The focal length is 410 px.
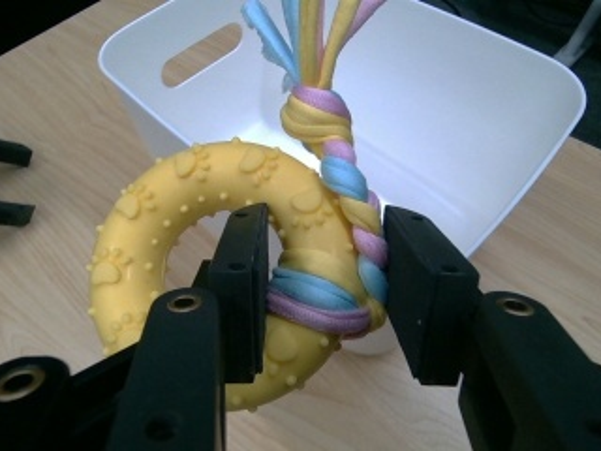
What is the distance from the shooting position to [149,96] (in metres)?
0.310

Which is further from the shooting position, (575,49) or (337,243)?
(575,49)

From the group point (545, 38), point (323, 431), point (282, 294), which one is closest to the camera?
point (282, 294)

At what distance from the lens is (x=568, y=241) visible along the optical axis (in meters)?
0.337

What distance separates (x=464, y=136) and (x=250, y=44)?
0.197 m

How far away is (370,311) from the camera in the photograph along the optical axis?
0.280 ft

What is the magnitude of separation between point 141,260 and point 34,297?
1.009 feet

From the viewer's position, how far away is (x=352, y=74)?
35.2 cm

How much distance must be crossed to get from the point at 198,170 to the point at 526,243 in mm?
325

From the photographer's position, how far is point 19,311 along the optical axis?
1.057ft

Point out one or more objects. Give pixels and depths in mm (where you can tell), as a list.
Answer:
- tub [515,104]: 263 mm
- yellow rubber ring toy [177,233]
- braided pastel rope [337,177]

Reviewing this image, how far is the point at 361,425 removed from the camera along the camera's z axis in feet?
0.886

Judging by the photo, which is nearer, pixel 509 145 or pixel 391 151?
pixel 509 145

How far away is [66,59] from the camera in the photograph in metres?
0.497

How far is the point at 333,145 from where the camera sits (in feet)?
0.299

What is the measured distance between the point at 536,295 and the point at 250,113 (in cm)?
29.8

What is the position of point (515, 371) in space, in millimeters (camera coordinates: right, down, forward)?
(29, 20, 55)

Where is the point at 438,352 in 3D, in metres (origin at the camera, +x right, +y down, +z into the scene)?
(0.025, 0.023, 0.075)
